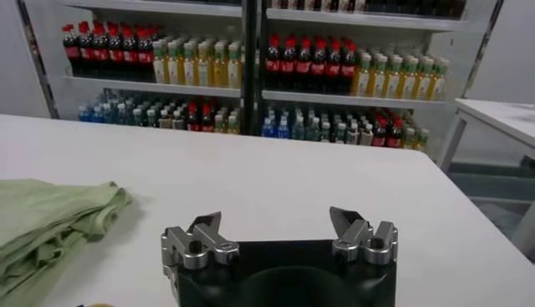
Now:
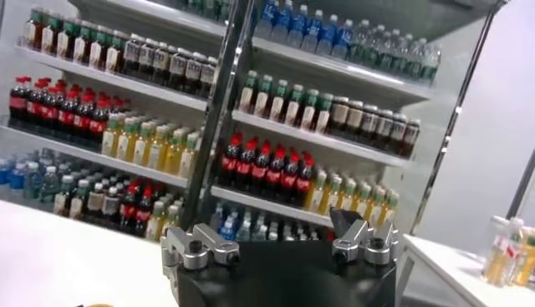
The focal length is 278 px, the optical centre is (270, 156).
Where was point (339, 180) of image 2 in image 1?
[384, 59]
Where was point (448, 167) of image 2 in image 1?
[507, 19]
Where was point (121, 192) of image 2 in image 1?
[183, 114]
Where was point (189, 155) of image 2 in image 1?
[234, 66]
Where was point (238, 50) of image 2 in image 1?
out of view
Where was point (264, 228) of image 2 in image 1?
[317, 119]
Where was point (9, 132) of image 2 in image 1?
[76, 80]
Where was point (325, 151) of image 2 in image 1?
[366, 30]
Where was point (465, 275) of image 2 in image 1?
[522, 123]
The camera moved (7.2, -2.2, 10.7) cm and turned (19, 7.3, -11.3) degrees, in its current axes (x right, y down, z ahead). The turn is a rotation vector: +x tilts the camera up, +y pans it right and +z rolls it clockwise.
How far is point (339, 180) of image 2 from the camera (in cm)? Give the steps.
In image 1: (384, 59)
Lens distortion: small
With the camera's turn undone = (384, 59) rotated by (-19, -7.3, 11.3) degrees = (347, 175)
Shift in x = 347 - 339 = 8 px, too small to triangulate
Depth by eye ~ 129.0 cm
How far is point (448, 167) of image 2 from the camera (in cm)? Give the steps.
In image 1: (507, 19)
Lens distortion: small
With the camera's turn undone = (507, 19) rotated by (-19, -7.3, 11.3) degrees = (448, 164)
Shift in y = 164 - 167 = -3 px, too small to triangulate
Depth by eye ~ 188.3 cm
